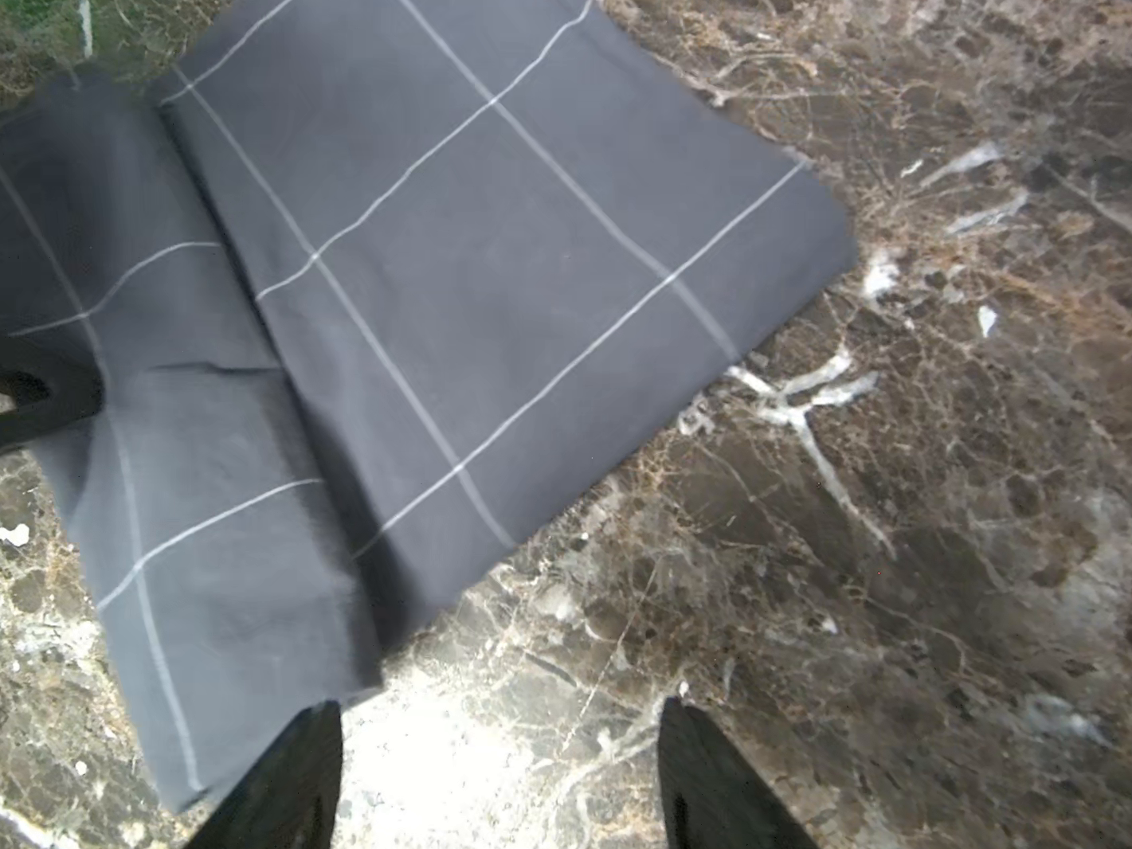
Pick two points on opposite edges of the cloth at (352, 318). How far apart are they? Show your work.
Real size ≈ 24.5 cm
Edges: (50, 480), (724, 120)
Apparent size = √((724 − 50)² + (480 − 120)²) = 764 px
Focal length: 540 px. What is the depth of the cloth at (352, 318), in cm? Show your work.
Distance from the camera = focal length × real size ÷ apparent size = 540 × 24.5 ÷ 764 = 17.3 cm
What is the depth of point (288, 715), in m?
0.131
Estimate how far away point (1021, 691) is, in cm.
14.0
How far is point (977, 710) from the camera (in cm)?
14.2
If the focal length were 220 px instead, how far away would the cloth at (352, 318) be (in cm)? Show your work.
Distance from the camera = focal length × real size ÷ apparent size = 220 × 24.5 ÷ 764 = 7.1 cm
